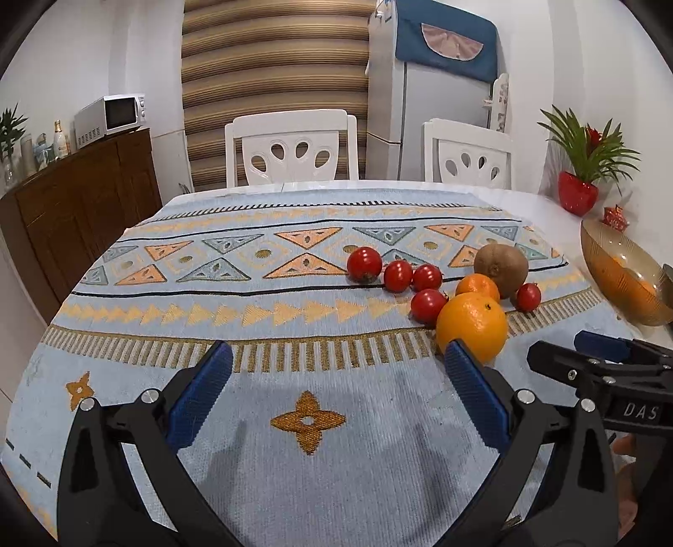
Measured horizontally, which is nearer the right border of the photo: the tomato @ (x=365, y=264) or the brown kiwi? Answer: the brown kiwi
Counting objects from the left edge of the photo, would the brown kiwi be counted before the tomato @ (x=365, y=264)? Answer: no
